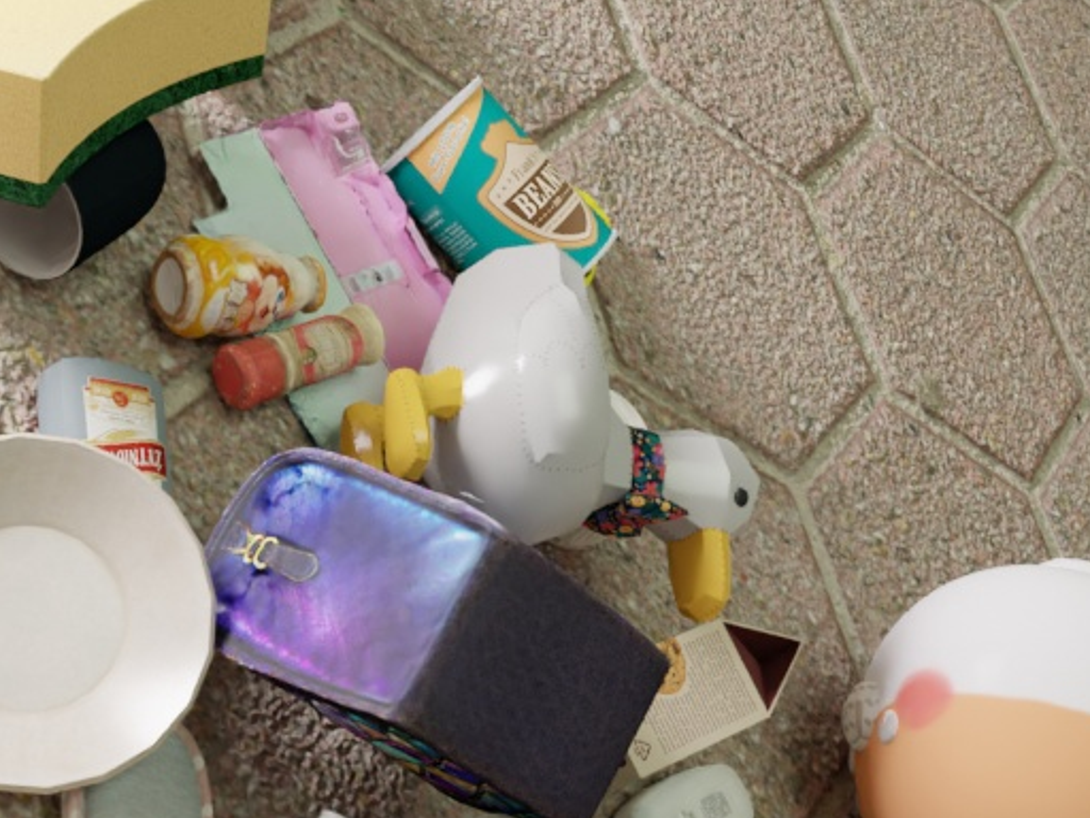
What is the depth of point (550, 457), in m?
1.15
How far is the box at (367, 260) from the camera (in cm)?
127.6
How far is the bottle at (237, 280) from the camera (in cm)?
119.8
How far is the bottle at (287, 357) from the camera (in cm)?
120.6
